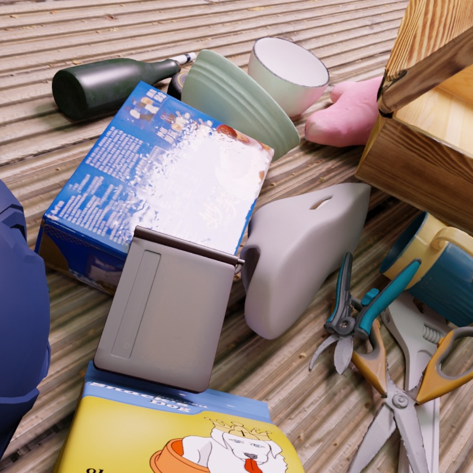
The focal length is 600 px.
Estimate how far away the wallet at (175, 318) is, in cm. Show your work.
Endpoints: (191, 242), (148, 381)
True size ≈ 11.3 cm
Size in the image = √((191 - 148)² + (381 - 242)²) = 145 px
Depth = focal length · true size / size in the image = 600 · 11.3 / 145 = 46.8 cm
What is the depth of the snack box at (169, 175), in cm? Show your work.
Endpoints: (199, 111), (107, 293)
True size ≈ 19.2 cm
Size in the image = √((199 - 107)² + (293 - 111)²) = 204 px
Depth = focal length · true size / size in the image = 600 · 19.2 / 204 = 56.5 cm
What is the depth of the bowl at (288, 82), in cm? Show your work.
Endpoints: (257, 39), (316, 101)
True size ≈ 11.9 cm
Size in the image = √((316 - 257)² + (101 - 39)²) = 86 px
Depth = focal length · true size / size in the image = 600 · 11.9 / 86 = 83.0 cm
